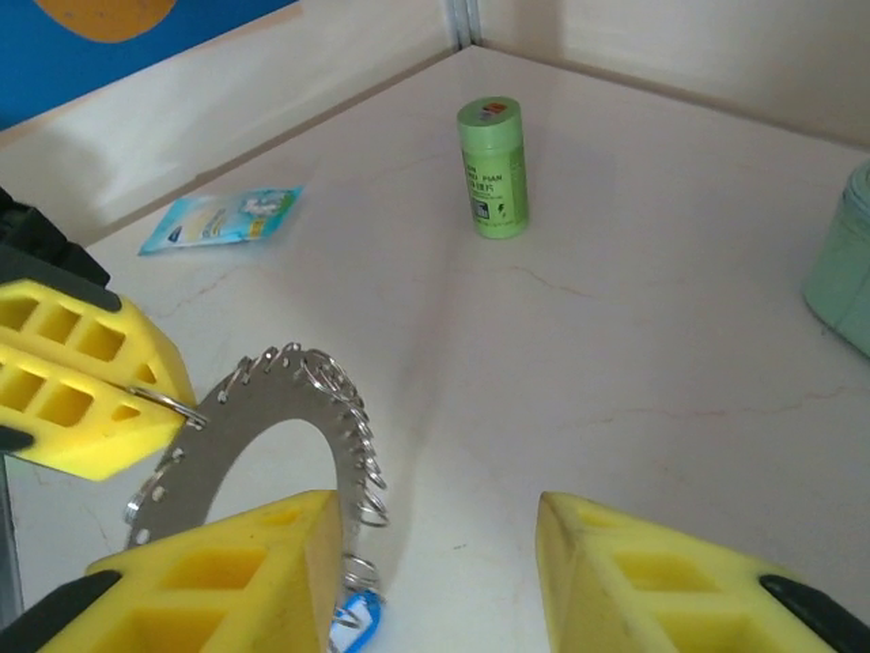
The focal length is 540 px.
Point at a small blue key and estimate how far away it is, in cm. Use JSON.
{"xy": [356, 615], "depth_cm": 27.0}
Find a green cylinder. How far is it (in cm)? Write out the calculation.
Position in the image: (491, 166)
Opposite edges: (486, 96), (503, 238)
Apparent size = sqrt((503 - 486)^2 + (238 - 96)^2) = 143 px
Physical size ≈ 11.6 cm
Distance from the camera = focal length * physical size / apparent size = 540 * 11.6 / 143 = 43.8 cm
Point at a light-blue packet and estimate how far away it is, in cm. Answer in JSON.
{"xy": [218, 219], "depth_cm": 55.6}
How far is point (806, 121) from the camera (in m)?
0.510
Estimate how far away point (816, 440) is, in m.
0.299
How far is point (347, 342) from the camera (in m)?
0.423
